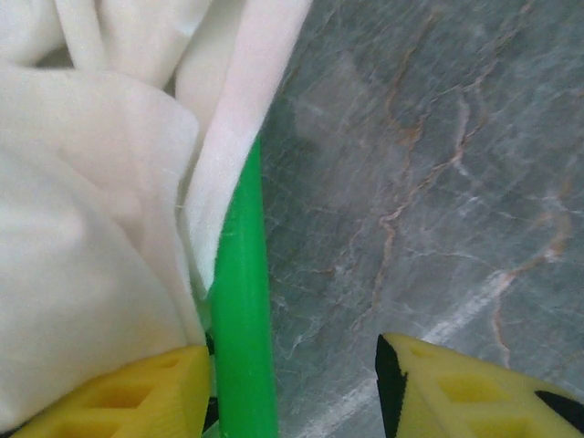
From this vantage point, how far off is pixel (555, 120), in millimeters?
About 179 mm from the camera.
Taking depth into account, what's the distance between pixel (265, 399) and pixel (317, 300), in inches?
It comes to 3.8 in.
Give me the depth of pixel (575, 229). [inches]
Depth: 7.0 in.
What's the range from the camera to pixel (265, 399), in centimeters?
Pixel (265, 399) sits about 9.8 cm away.
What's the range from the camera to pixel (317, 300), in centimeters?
I'd say 19.1 cm.
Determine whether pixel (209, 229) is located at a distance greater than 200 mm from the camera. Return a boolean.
false
